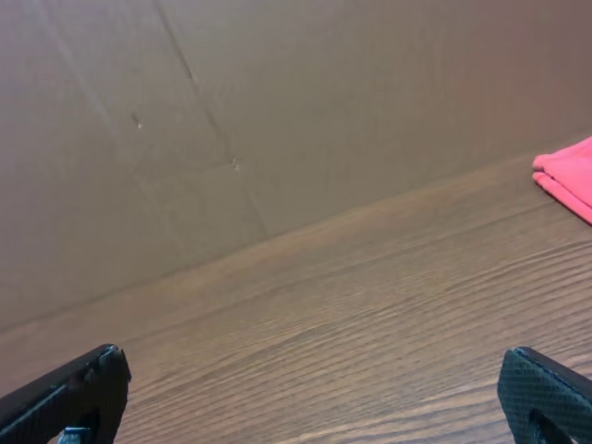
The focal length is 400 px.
The 3D distance between the point at 468,165 and the point at 423,77 comes to 154 mm.
The point at 190,144 lies at a distance from the point at 470,128 of about 414 mm.
The vector from the point at 138,94 to the point at 533,238 has a length of 528 mm.
The point at 138,94 has a depth from the camera of 563 mm.
